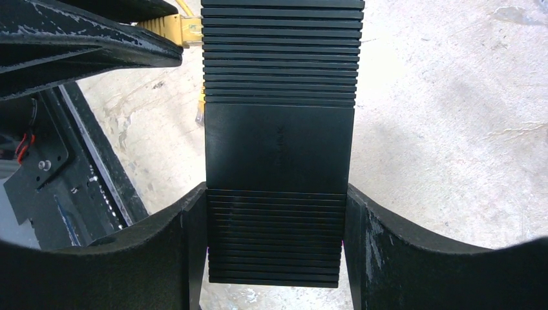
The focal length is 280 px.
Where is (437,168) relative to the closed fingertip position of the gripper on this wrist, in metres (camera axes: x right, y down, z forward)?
(0.129, -0.019, 0.076)

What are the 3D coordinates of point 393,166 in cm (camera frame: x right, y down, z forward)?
(9.5, 0.6, 23.4)

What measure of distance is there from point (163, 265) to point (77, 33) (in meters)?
0.082

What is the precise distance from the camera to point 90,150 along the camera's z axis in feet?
1.113

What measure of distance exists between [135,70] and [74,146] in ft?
0.401

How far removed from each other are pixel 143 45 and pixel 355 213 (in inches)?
4.40

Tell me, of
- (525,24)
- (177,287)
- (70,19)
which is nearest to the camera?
(70,19)

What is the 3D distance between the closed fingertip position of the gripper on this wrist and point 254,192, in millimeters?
23

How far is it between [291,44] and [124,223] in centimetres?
29.0

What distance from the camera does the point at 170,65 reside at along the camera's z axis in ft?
0.436

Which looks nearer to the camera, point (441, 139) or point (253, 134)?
point (253, 134)

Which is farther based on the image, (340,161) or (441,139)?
(441,139)

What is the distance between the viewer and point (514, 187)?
0.207m

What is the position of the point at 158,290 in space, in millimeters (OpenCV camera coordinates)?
(-42, 46, 96)

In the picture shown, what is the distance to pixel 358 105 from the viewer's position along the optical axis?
24.9 centimetres

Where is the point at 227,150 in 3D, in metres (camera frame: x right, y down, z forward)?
(-0.023, -0.004, 0.126)

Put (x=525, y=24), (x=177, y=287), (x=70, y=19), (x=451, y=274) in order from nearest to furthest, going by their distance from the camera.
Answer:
1. (x=451, y=274)
2. (x=70, y=19)
3. (x=177, y=287)
4. (x=525, y=24)

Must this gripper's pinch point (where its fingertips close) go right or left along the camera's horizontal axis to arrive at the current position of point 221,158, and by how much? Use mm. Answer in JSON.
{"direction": "left", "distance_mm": 24}

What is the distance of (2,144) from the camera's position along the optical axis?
35.6cm

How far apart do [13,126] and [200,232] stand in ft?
1.214

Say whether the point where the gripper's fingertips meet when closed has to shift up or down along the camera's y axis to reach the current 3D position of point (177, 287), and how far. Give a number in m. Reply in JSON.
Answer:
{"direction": "down", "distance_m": 0.023}

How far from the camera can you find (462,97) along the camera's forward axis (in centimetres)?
22.5

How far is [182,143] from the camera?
301 millimetres

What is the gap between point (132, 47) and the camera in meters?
0.107

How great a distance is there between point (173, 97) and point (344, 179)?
0.247 metres

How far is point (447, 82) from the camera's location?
0.229m

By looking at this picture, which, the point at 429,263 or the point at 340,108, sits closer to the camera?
the point at 429,263
